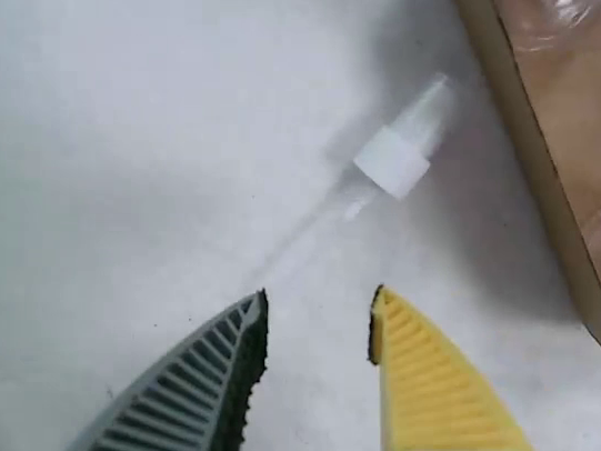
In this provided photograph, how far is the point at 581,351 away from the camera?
18.8cm

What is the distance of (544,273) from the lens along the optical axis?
0.584 feet

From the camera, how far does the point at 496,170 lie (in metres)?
0.167

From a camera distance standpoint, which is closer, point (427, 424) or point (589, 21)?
point (427, 424)

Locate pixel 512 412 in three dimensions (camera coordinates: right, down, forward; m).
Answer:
(0.083, 0.073, 0.199)

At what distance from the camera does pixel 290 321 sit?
0.625ft

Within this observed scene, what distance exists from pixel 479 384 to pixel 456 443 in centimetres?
1.7

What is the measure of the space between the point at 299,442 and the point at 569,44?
17.5 centimetres

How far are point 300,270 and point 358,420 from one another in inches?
2.75

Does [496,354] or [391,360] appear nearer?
[391,360]

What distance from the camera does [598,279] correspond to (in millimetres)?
151

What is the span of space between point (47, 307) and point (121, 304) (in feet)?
0.098

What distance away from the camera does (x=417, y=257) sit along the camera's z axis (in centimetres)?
17.8

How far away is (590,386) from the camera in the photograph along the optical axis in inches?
7.62

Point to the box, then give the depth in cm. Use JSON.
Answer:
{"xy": [531, 153], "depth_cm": 15.5}

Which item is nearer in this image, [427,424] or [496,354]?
[427,424]

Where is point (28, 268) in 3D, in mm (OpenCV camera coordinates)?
(-102, 16, 191)

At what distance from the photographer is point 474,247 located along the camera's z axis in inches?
6.89
